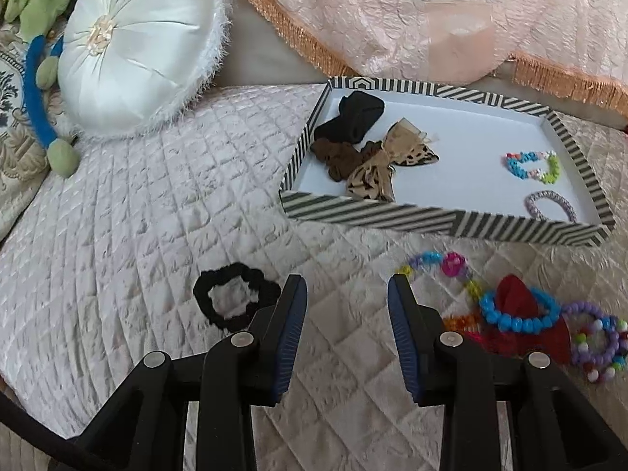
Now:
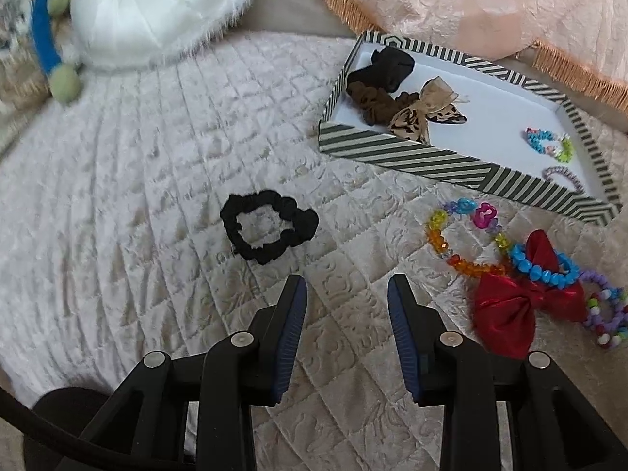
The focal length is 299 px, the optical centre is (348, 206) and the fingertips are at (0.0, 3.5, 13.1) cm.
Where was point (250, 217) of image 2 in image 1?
[224, 288]
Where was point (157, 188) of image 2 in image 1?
[147, 263]
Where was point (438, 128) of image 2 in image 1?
[406, 174]
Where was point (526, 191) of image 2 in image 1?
[502, 230]
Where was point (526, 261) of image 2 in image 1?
[495, 311]
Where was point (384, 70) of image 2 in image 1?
[347, 121]
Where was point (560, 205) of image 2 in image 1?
[543, 237]
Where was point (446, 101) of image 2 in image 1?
[414, 142]
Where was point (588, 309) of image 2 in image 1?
[575, 347]
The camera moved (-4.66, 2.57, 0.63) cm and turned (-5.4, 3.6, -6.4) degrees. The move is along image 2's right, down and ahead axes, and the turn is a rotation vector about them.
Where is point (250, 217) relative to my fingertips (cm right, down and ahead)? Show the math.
Match in image 1: (224, 288)
Lens distortion: too large to triangulate
Depth by eye: about 21.3 cm
Right of the camera: about -7.3 cm
Down from the camera: about 0.8 cm
Offset = (right, down, depth) - fingertips = (-7.3, 0.8, 21.3) - (0.0, 3.5, 13.1) = (-7.3, -2.7, 8.2) cm
If I closed now, would that point be between the fingertips? no
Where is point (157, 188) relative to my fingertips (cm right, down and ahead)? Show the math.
Match in image 1: (147, 263)
Lens distortion: too large to triangulate
Depth by eye: about 21.9 cm
Right of the camera: about -16.4 cm
Down from the camera: about -1.6 cm
Offset = (right, down, depth) - fingertips = (-16.4, -1.6, 21.9) - (0.0, 3.5, 13.1) = (-16.4, -5.1, 8.8) cm
If I closed now, would that point be between the fingertips? no
